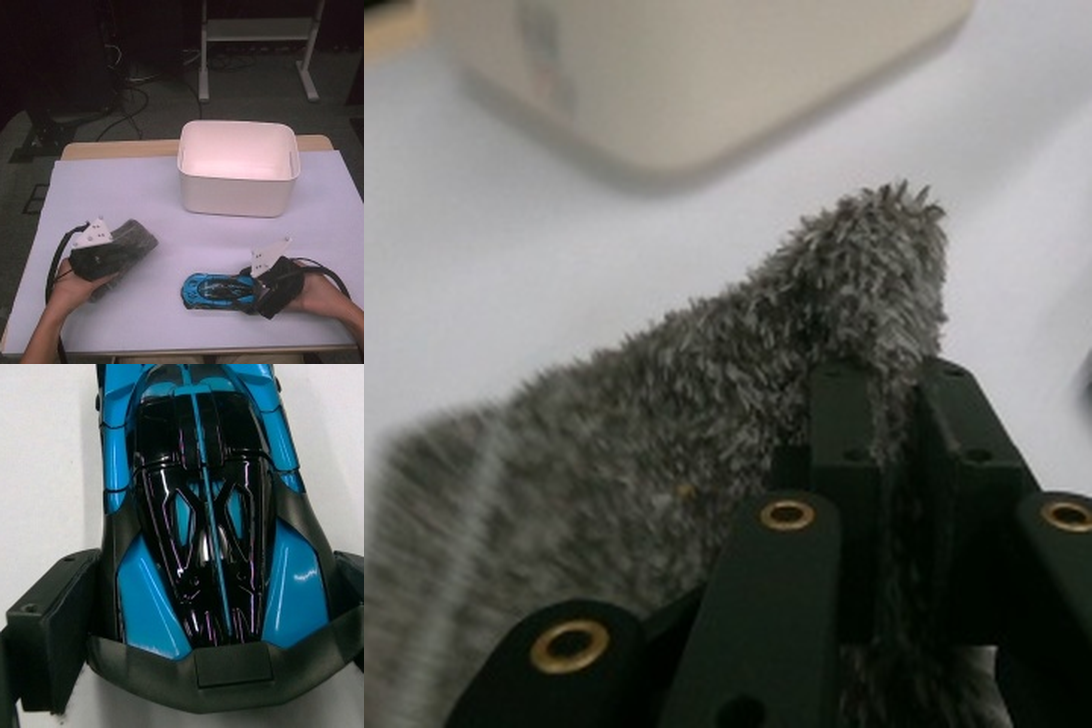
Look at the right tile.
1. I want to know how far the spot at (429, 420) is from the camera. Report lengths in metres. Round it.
0.21
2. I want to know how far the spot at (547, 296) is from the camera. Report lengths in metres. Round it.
0.24
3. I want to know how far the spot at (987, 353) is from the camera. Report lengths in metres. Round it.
0.21
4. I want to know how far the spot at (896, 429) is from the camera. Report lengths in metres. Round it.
0.09
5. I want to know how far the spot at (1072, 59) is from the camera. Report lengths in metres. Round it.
0.33
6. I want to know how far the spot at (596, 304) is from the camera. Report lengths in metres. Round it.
0.24
